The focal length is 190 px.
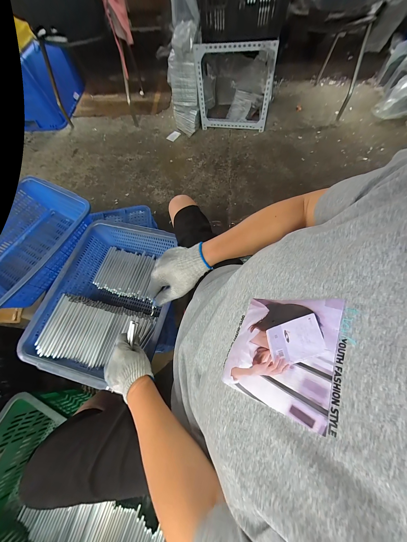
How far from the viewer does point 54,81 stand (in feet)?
4.48

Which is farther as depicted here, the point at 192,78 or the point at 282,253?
the point at 192,78

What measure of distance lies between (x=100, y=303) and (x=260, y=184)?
1087 mm

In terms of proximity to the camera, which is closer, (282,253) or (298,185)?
(282,253)

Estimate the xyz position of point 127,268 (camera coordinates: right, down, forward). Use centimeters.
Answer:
(-26.0, -0.8, 65.6)

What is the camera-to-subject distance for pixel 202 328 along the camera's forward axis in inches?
12.64

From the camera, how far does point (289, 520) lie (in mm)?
110

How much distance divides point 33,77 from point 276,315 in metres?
2.09

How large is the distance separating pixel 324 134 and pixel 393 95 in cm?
52.3

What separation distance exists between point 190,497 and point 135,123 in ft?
6.16

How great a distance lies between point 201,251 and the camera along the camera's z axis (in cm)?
32.0

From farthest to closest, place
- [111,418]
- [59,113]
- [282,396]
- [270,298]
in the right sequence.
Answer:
[59,113] → [111,418] → [270,298] → [282,396]

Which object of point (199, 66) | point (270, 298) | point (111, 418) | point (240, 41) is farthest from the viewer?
point (199, 66)

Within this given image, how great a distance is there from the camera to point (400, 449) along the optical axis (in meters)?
0.10

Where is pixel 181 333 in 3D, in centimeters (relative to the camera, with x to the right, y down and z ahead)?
(-4.9, 13.6, 41.4)

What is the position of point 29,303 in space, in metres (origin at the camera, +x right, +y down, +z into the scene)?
(-0.579, 0.108, 0.635)

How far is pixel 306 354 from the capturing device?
14.9 cm

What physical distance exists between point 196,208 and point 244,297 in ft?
1.21

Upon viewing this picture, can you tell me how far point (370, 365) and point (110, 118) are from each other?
2.09 m

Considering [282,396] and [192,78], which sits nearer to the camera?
[282,396]

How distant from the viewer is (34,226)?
0.80 metres

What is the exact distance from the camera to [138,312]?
61.2 cm

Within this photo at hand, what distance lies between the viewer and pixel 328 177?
1222 mm
